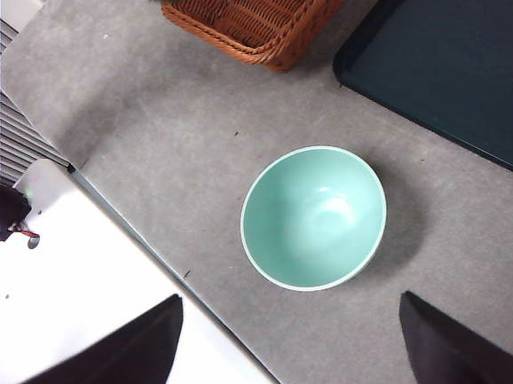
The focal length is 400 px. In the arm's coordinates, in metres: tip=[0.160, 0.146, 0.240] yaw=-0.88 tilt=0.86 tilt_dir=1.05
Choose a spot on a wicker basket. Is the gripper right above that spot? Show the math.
Wicker basket: pixel (253, 37)
Spot straight below the gripper: (397, 355)
Offset right in the image ~ -0.125 m
Offset up in the image ~ 0.349 m
Image right, in the arm's axes = (cos(yaw), sin(yaw)) = (cos(-0.88), sin(-0.88)) = (0.637, -0.771)
Image up, in the arm's axes = (-sin(yaw), cos(yaw)) = (0.771, 0.637)
Move = offset right * image right + offset up * image up = -0.125 * (0.637, -0.771) + 0.349 * (0.771, 0.637) = (0.189, 0.319) m
New position = tip + move = (0.160, 0.146) + (0.189, 0.319) = (0.349, 0.465) m
Length of the move = sqrt(0.189**2 + 0.319**2) = 0.371 m
Lined up (within 0.02 m)? 0.371 >= 0.02, so no
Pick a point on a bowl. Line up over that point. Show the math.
Bowl: pixel (314, 213)
Spot straight below the gripper: (397, 355)
Offset right in the image ~ -0.060 m
Offset up in the image ~ 0.124 m
Image right, in the arm's axes = (cos(yaw), sin(yaw)) = (cos(-0.88), sin(-0.88)) = (0.637, -0.771)
Image up, in the arm's axes = (-sin(yaw), cos(yaw)) = (0.771, 0.637)
Move = offset right * image right + offset up * image up = -0.060 * (0.637, -0.771) + 0.124 * (0.771, 0.637) = (0.057, 0.125) m
New position = tip + move = (0.160, 0.146) + (0.057, 0.125) = (0.217, 0.271) m
Length of the move = sqrt(0.057**2 + 0.125**2) = 0.137 m
Already lined up (within 0.02 m)? 0.137 >= 0.02, so no
